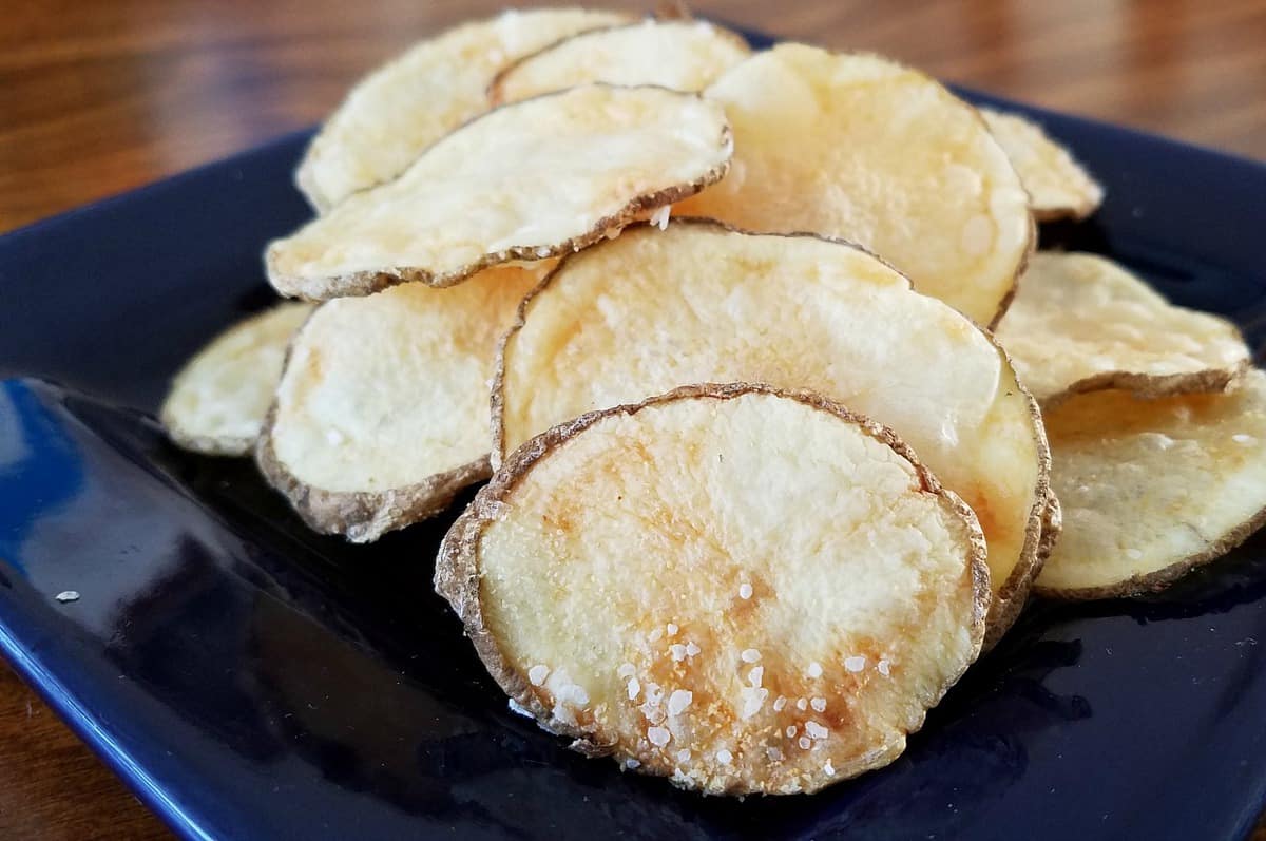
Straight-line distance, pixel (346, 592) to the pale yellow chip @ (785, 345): 5.5 cm.
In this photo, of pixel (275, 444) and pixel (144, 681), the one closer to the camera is pixel (144, 681).
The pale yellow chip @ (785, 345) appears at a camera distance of 17.1 cm.
